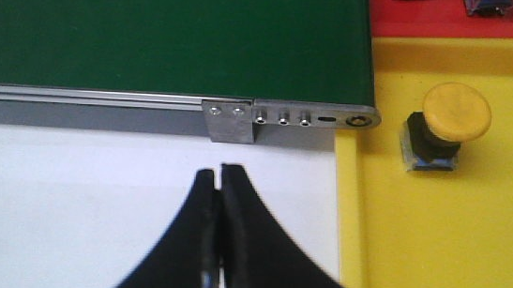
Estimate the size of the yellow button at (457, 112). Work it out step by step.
Physical size ≈ 3.7 cm
Edge pixels: (457, 83), (457, 141)
Size in pixels = 141 - 83 = 58 px
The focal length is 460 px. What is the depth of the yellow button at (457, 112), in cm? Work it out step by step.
Distance = focal length × physical size / size in pixels = 460 × 3.7 / 58 = 29.3 cm
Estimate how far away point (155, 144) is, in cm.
36.6
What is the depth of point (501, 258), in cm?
30.3
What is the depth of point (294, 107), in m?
0.294
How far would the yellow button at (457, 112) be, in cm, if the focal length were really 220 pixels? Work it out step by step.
Distance = focal length × physical size / size in pixels = 220 × 3.7 / 58 = 14.0 cm
